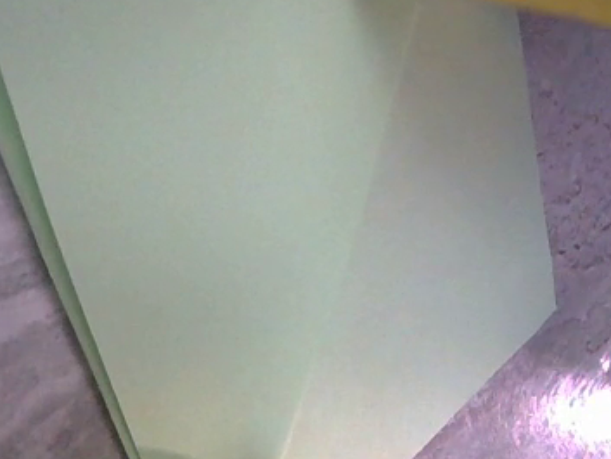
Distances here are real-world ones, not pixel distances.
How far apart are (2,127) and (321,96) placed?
45mm

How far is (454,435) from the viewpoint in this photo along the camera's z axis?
0.127 m

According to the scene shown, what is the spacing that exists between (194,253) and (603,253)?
11.7cm

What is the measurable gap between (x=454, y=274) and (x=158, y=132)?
2.54 inches

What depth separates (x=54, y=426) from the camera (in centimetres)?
7.1

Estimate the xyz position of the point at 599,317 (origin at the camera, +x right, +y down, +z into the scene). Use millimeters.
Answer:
(70, 21, 167)

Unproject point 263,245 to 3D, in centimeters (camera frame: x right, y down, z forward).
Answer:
(-0.6, 0.2, 9.0)

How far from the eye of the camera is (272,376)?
93 millimetres

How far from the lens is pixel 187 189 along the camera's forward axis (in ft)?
0.265

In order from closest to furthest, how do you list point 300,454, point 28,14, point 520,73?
1. point 28,14
2. point 300,454
3. point 520,73

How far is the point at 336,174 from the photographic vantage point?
0.098 meters

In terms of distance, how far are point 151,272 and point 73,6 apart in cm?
3.0

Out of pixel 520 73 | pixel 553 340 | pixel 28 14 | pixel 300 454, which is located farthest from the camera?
pixel 553 340

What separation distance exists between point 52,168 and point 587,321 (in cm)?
13.4

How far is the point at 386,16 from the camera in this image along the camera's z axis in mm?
103

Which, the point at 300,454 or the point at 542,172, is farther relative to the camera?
the point at 542,172

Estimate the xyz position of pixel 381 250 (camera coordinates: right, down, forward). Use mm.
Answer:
(12, 3, 107)

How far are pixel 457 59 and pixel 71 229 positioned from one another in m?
0.073

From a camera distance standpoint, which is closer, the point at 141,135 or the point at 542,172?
the point at 141,135

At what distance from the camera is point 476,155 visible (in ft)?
0.404

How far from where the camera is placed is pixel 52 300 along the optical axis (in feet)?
0.229

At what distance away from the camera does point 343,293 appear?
0.102 m
